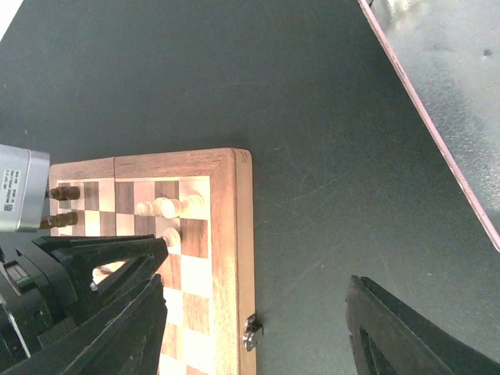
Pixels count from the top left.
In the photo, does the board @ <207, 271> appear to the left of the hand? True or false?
true
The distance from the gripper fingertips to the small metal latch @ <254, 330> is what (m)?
It's 0.156 m.
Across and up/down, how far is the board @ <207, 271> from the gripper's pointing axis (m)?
Go 0.035 m left and 0.089 m down.
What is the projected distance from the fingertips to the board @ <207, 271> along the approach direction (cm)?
Around 11.3 cm to go.
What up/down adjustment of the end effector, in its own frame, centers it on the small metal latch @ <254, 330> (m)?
It's 0.127 m down.
